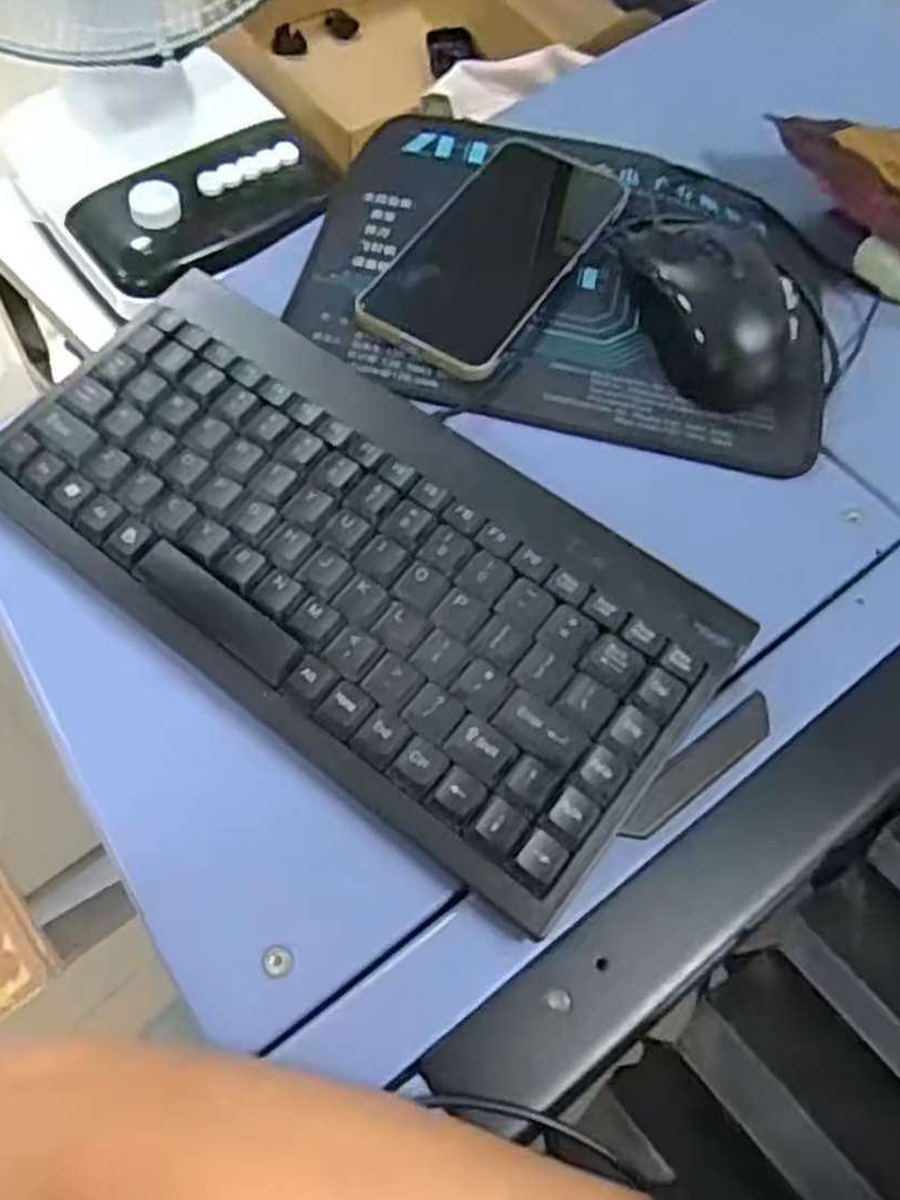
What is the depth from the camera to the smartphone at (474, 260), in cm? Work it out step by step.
Edges: (568, 156), (412, 352)
Real size across the view ≈ 12.8 cm
Apparent size = √((568 - 412)² + (352 - 156)²) = 251 px
Focal length ≈ 850 px
Distance from the camera = focal length × real size / apparent size = 850 × 12.8 / 251 = 43.3 cm
